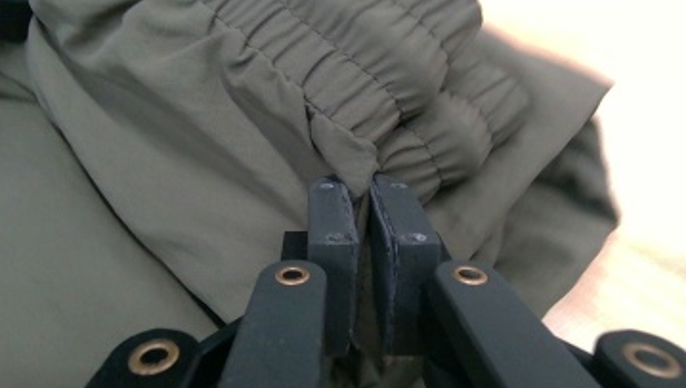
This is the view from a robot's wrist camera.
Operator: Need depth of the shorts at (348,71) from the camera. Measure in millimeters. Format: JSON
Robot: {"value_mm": 109}
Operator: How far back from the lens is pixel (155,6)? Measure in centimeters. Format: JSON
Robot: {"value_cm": 12.0}
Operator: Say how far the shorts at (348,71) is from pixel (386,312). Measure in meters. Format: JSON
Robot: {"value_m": 0.062}
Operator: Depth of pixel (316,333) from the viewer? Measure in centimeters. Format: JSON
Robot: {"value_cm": 5.7}
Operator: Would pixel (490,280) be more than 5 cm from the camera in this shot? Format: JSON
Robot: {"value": true}
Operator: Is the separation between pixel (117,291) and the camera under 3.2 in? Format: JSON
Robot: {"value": false}
